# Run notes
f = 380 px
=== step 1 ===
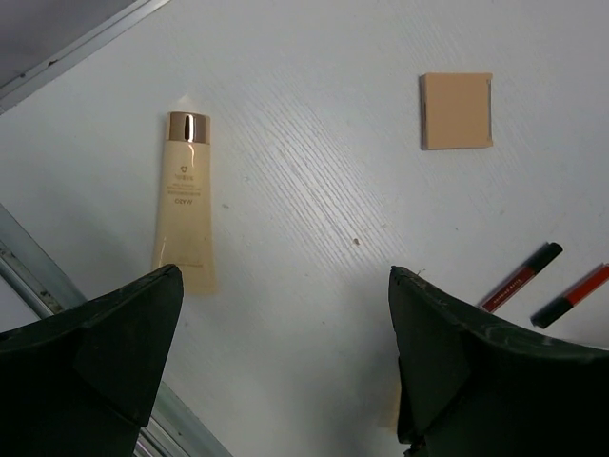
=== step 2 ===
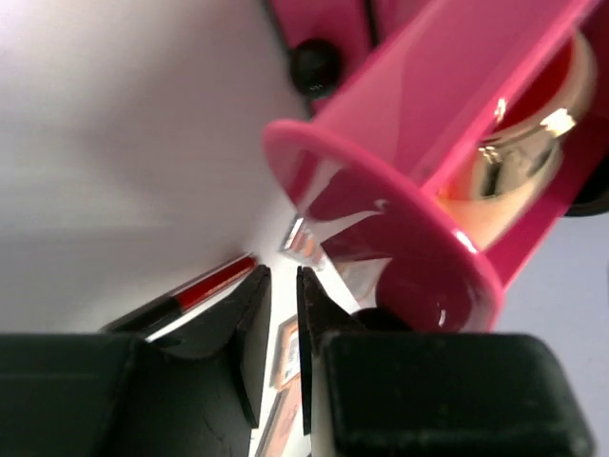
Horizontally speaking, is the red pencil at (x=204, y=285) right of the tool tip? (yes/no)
no
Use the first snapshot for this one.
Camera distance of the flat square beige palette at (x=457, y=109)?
I'd estimate 33.7 cm.
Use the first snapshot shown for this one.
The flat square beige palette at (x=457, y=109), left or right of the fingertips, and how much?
14.9 cm right, more or less.
